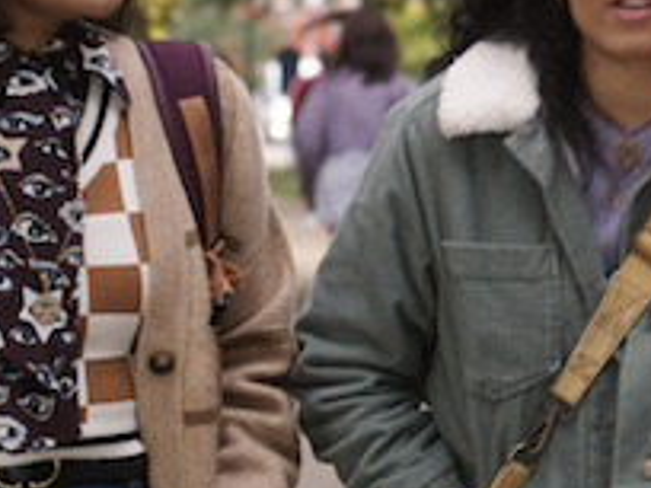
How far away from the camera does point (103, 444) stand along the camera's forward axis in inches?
118

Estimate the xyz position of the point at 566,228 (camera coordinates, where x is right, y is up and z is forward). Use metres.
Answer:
(0.29, 0.02, 2.94)

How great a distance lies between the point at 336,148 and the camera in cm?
1074

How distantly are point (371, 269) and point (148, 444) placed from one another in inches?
13.4

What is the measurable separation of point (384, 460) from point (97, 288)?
40 centimetres

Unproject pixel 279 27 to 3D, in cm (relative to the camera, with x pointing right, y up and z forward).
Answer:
(-110, 524, 6011)

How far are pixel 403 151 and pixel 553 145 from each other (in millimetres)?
193

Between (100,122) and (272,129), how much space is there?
48927 mm

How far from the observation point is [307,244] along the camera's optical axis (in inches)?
979

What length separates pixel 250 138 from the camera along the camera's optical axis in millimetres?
3197

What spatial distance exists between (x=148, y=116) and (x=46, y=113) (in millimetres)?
127

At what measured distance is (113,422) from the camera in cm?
300

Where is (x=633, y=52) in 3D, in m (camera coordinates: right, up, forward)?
(0.37, 0.23, 2.93)

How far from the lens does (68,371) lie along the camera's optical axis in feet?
9.71

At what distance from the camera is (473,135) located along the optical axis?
9.88 ft

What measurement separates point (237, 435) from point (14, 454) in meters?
0.31

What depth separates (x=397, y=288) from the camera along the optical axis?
9.96ft

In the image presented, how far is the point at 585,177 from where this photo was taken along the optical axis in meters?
3.01
